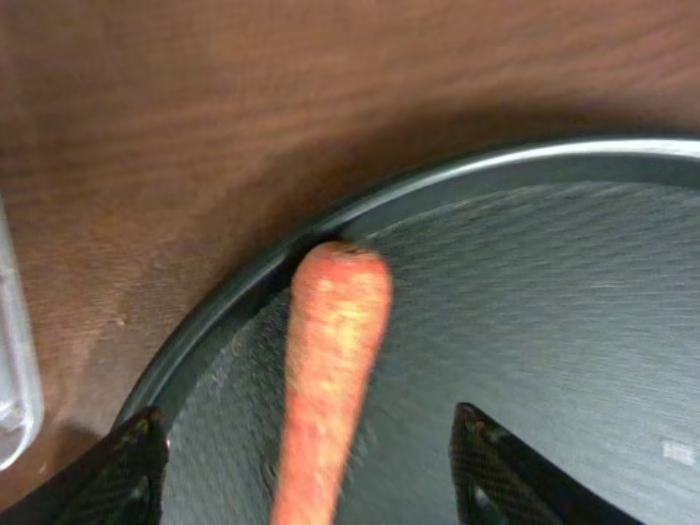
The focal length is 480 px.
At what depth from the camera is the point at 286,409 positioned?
0.167 metres

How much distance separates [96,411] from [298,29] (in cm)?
17.2

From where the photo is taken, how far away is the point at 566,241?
0.589ft

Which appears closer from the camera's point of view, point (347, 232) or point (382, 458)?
point (347, 232)

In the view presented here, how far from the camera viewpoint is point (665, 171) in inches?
6.58

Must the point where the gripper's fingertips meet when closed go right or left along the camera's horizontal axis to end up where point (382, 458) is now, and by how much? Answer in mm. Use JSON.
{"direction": "right", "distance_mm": 21}

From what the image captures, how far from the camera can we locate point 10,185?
180mm

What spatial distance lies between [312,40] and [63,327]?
152 mm

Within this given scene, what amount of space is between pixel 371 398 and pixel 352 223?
0.227ft

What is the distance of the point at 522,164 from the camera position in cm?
16.1

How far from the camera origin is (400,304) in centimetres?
18.0

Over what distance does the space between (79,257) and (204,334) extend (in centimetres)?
6.5

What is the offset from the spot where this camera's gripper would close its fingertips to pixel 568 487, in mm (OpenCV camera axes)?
(37, -4, -31)

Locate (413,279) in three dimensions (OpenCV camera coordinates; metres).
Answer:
(0.023, 0.006, 0.180)

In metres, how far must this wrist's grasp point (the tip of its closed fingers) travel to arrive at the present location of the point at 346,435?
0.075

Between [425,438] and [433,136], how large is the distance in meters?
0.115

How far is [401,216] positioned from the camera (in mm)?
172

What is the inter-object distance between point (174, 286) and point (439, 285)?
0.339 feet

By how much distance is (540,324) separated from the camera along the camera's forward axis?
18.2 cm

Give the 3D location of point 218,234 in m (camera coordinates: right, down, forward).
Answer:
(-0.052, -0.011, 0.183)

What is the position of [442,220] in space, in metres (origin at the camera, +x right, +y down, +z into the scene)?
(0.034, -0.015, 0.178)

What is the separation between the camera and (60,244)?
7.16 inches

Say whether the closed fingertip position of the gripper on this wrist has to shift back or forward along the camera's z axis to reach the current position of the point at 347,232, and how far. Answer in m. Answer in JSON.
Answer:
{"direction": "forward", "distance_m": 0.067}

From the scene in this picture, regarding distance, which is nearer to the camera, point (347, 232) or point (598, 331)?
point (347, 232)
